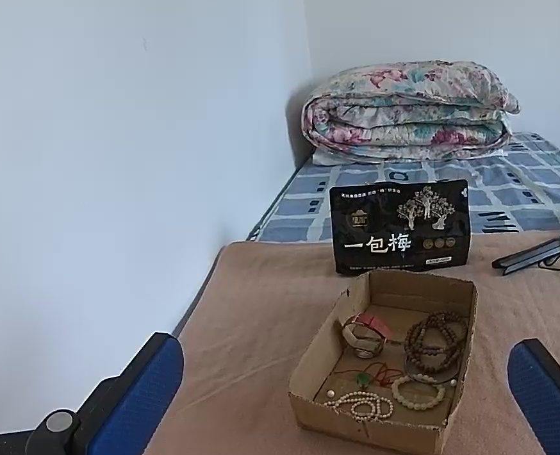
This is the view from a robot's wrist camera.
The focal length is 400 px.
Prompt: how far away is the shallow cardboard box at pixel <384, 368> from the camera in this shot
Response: The shallow cardboard box at pixel <384, 368> sits about 45.3 cm away.

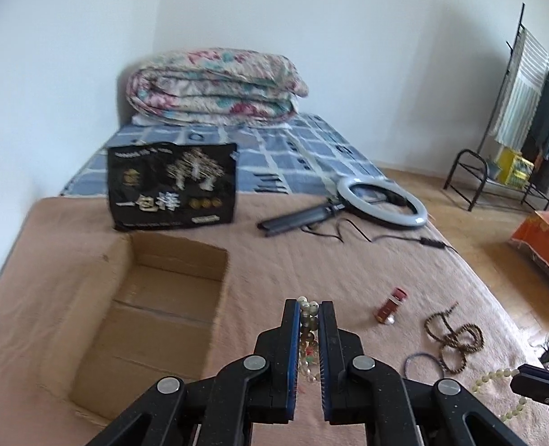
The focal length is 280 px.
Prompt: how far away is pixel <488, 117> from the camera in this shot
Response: Pixel <488, 117> sits about 172.5 cm away.

